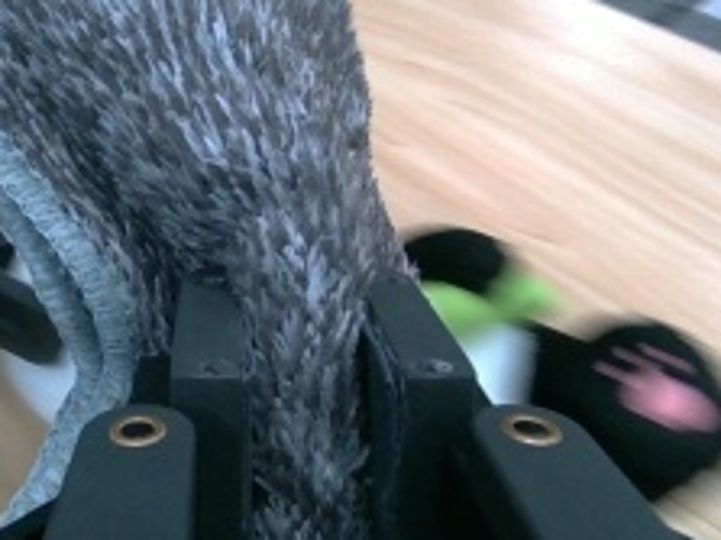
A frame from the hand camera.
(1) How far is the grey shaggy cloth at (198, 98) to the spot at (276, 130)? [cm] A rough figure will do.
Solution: approx. 1 centimeter
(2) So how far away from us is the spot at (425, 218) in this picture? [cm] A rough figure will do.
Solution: approx. 36 centimeters
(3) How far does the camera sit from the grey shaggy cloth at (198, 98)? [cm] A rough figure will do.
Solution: approx. 8 centimeters
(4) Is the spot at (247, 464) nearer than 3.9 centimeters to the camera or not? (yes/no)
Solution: no
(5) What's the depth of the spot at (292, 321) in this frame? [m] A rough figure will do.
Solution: approx. 0.09 meters
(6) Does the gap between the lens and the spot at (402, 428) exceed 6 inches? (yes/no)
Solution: no
